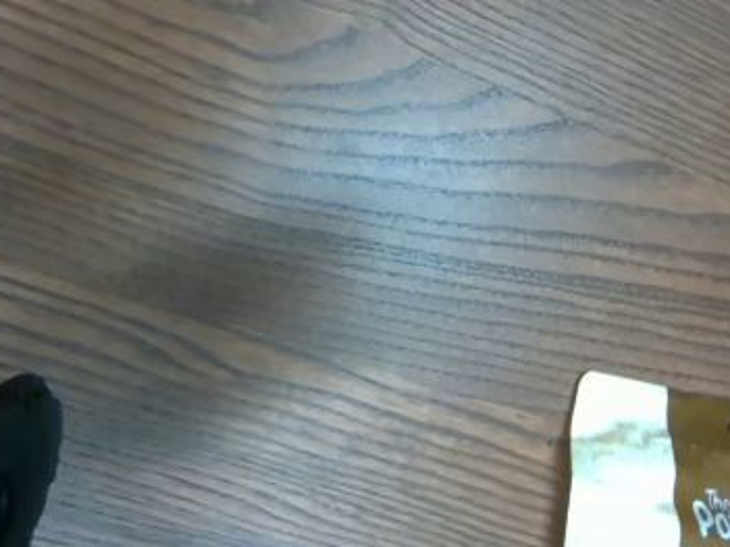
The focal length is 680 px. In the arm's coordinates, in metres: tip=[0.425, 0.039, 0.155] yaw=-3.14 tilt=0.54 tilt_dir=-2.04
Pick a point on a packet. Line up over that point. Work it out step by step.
Packet: at (672, 485)
Where the gripper would land: (291, 272)
Gap right in the image: about 0.152 m
Gap up in the image: about -0.087 m
Image right, in the arm's axes = (cos(yaw), sin(yaw)) = (cos(-3.14), sin(-3.14)) = (-1.000, -0.002)
Image up, in the arm's axes = (-sin(yaw), cos(yaw)) = (0.002, -1.000)
Move = gap right * image right + gap up * image up = 0.152 * (-1.000, -0.002) + (-0.087) * (0.002, -1.000) = (-0.152, 0.087) m
Goal = tip + move = (0.425, 0.039) + (-0.152, 0.087) = (0.273, 0.126) m
Length of the move = sqrt((-0.152)^2 + 0.087^2) = 0.175 m
Lined up already (within 0.02 m)? 0.175 >= 0.02, so no
